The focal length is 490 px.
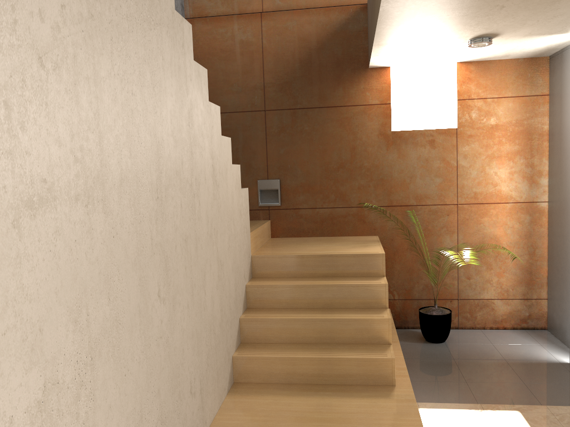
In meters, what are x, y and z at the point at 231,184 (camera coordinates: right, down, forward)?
(-0.36, -0.20, 3.36)

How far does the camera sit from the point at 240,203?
3596mm

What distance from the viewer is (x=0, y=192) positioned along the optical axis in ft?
3.74

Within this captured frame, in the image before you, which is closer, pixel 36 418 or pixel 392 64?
pixel 36 418

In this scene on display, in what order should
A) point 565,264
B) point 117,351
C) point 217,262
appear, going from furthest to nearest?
point 565,264
point 217,262
point 117,351

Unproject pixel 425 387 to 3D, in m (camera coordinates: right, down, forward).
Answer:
(1.01, 1.25, 3.54)

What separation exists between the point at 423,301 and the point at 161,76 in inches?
140

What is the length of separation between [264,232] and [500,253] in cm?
224

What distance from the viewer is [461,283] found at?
4.72 m

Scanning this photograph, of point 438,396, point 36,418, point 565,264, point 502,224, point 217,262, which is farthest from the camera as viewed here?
point 502,224

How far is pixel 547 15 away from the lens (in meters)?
3.21

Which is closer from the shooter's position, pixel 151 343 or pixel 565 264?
pixel 151 343

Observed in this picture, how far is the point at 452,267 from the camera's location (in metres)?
4.44

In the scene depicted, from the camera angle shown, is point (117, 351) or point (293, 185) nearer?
point (117, 351)

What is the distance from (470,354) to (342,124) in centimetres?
235

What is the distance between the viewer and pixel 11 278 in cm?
117

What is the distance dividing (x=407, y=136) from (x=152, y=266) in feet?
10.8

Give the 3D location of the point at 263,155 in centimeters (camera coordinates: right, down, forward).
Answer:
(-21, -57, 486)

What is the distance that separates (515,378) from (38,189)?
3554mm

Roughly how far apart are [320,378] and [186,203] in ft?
5.00

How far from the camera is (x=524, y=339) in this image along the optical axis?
442 cm

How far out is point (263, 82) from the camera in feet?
15.7

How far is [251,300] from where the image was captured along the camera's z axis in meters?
3.71
